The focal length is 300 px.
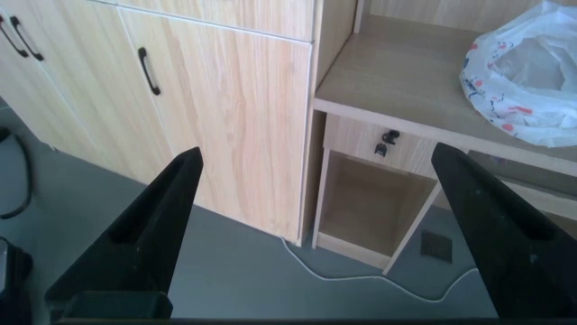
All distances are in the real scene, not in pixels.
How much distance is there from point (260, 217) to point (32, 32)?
0.829 metres

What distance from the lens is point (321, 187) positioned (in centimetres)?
83.2

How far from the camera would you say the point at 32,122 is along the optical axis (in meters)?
1.172

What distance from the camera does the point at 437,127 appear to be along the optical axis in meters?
0.555

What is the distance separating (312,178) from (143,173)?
0.678 metres

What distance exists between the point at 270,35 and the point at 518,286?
0.554 m

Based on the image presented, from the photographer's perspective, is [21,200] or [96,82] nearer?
[96,82]

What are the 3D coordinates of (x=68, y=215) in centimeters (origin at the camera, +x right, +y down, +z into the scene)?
(-85.6, 16.7, 114.5)

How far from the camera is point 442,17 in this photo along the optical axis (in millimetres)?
802

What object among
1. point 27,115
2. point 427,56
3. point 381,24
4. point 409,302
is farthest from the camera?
point 27,115

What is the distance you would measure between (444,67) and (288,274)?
798mm

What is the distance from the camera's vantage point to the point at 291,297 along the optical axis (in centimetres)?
100.6

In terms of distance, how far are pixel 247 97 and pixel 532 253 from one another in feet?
2.110

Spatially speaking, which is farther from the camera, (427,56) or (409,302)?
(409,302)

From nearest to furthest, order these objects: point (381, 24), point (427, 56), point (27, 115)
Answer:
1. point (427, 56)
2. point (381, 24)
3. point (27, 115)

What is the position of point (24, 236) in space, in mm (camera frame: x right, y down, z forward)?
(-978, 234, 1093)

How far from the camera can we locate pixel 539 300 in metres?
0.073

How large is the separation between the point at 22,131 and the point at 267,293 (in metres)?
1.407

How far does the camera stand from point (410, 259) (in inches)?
42.43

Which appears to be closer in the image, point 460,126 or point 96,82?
point 460,126

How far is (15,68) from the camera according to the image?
3.091 feet

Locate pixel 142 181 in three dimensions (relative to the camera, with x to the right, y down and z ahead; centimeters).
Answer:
(-58.2, 3.6, 117.5)

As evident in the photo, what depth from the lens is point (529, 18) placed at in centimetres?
60.1
